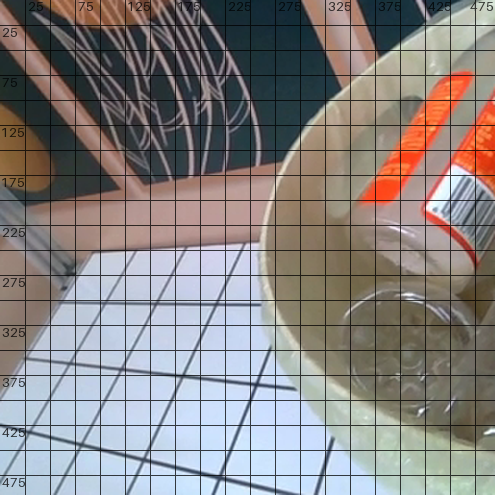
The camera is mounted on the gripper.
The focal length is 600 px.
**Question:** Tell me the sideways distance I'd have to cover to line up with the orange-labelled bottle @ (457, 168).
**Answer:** right by 3.7 inches

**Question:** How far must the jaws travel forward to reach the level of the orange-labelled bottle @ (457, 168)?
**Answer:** 6.6 inches

